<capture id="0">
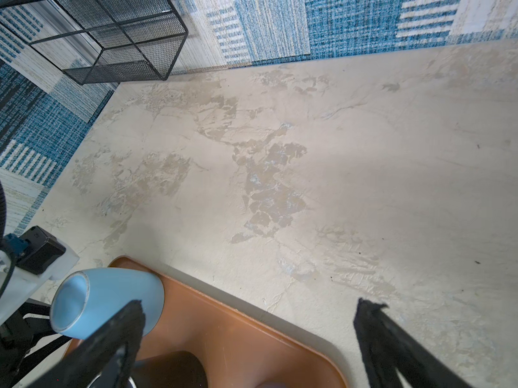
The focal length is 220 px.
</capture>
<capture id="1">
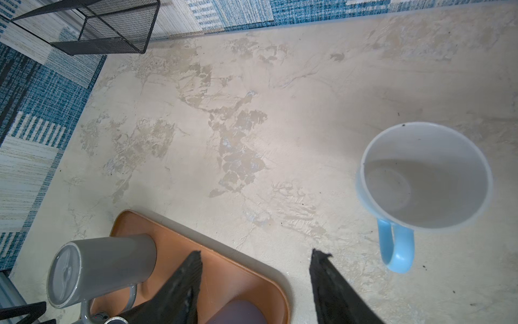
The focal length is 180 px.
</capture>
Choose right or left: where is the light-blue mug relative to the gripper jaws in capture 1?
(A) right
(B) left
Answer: A
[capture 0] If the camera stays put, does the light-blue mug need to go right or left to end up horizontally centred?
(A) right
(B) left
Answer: A
